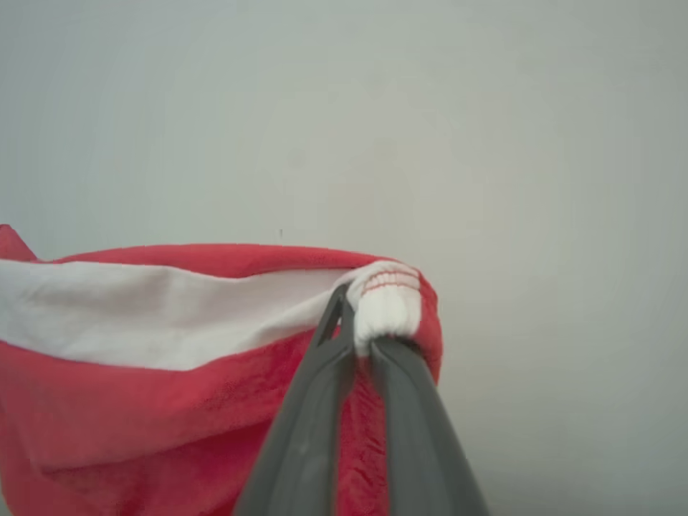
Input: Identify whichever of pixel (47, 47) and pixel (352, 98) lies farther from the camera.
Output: pixel (47, 47)
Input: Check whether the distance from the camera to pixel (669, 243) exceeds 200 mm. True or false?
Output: true
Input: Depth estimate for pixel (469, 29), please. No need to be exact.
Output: 362 mm
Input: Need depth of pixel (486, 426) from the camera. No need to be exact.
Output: 433 mm
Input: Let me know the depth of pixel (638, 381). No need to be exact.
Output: 335 mm
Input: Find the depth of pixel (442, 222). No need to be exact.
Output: 412 mm
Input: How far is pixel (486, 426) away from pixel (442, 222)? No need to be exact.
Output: 276 mm
